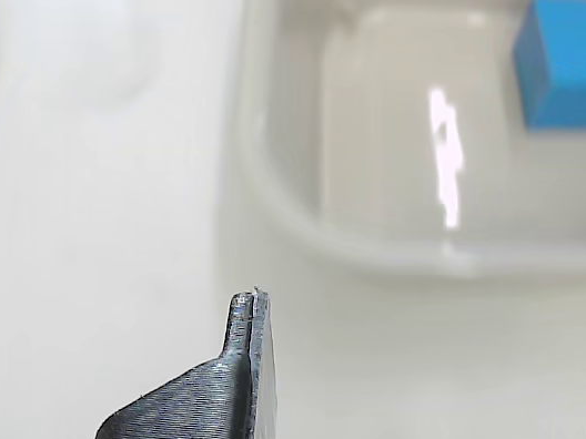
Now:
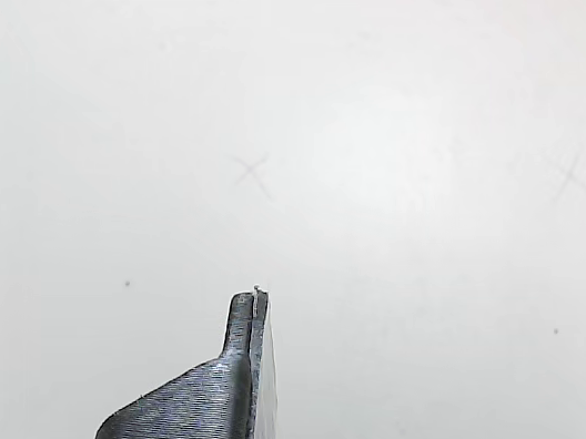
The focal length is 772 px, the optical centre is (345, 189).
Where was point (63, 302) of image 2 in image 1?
out of view
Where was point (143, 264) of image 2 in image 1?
out of view
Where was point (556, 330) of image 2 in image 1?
out of view
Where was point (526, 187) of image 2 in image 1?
out of view
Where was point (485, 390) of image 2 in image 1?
out of view
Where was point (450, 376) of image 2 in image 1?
out of view
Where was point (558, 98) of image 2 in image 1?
out of view
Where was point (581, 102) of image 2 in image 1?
out of view
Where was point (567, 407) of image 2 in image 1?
out of view
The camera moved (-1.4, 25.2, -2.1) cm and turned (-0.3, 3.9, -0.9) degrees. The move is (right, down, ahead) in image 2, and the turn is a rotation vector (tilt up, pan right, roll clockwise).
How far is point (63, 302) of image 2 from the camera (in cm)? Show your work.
In image 1: out of view, so can't triangulate
Depth ≈ 21.7 cm
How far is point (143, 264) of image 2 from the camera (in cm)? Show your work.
In image 1: out of view, so can't triangulate
Depth ≈ 22.5 cm
